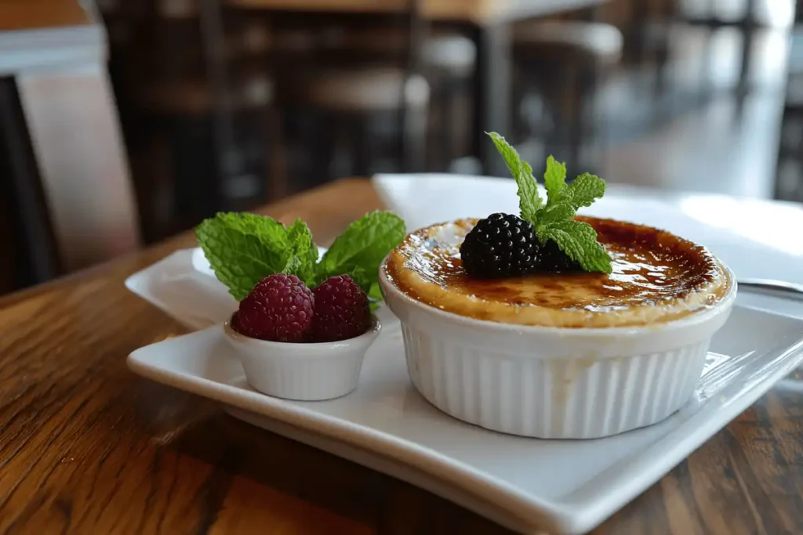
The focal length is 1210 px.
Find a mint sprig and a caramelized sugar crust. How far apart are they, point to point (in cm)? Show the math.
Mint sprig: at (295, 249), depth ≈ 37.4 cm
Caramelized sugar crust: at (567, 296), depth ≈ 34.0 cm
Gap across the image ≈ 8.1 cm
Depth gap = 37.4 − 34.0 = 3.4 cm
Total distance = √(gap across the image² + depth gap²) = √(8.1² + 3.4²) = 8.8 cm
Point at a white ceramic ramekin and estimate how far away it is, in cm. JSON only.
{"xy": [553, 368], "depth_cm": 32.2}
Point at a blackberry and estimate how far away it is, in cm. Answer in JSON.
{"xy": [500, 247], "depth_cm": 34.9}
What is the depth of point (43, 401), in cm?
35.2
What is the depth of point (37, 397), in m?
0.354
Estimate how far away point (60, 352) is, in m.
0.389
